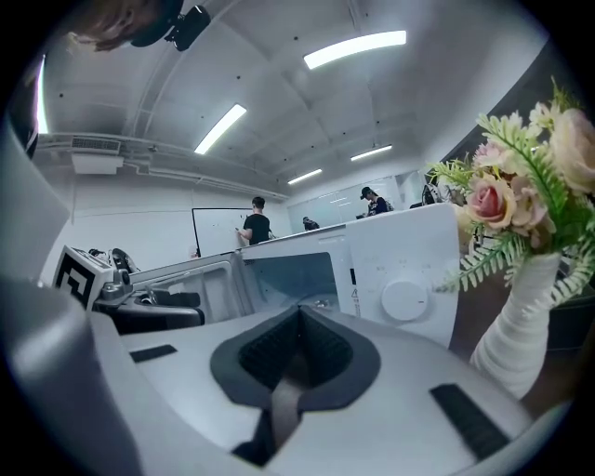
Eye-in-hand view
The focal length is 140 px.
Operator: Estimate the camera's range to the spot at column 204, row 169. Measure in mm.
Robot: 3050 mm
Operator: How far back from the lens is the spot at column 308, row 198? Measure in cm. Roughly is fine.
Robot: 547 cm
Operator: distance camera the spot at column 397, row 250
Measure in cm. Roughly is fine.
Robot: 11 cm
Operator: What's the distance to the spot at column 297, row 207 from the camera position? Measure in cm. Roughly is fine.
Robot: 574 cm
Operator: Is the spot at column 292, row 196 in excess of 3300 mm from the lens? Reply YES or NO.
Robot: YES
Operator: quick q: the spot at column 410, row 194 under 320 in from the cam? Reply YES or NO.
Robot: YES
